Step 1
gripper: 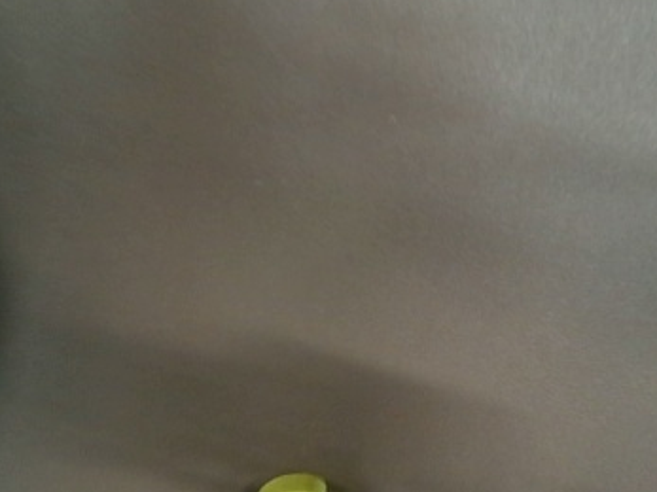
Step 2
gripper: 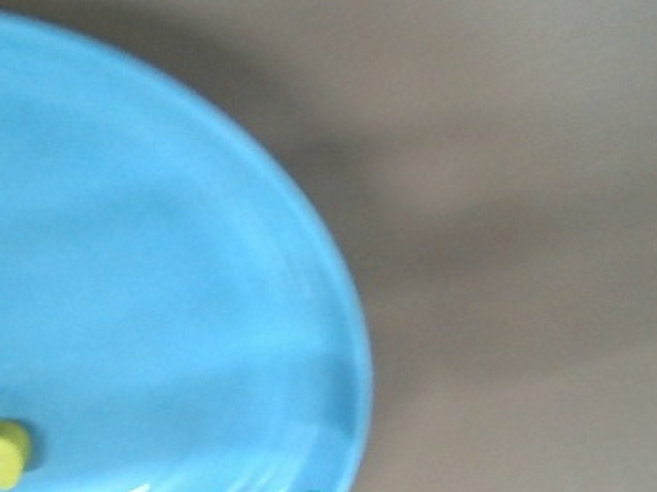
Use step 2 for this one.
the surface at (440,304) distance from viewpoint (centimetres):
21
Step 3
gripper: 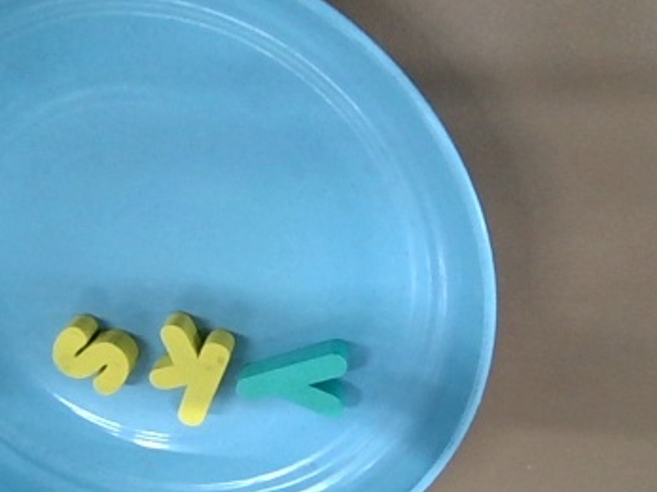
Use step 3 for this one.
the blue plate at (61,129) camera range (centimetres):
20
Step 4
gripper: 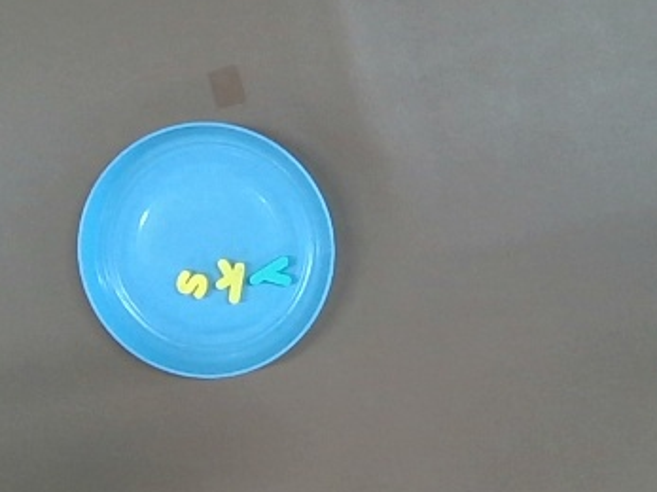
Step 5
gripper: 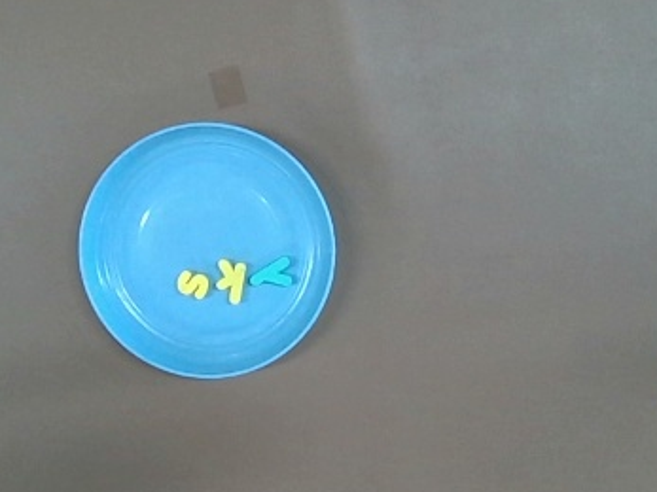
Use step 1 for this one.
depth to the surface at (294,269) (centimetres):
17
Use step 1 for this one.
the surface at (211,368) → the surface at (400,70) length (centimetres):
8
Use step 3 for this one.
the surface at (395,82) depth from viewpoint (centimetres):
17
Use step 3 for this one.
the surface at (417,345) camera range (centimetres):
21
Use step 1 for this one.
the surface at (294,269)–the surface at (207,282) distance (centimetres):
2
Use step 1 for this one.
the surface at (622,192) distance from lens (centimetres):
16
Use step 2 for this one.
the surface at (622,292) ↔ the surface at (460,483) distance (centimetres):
8
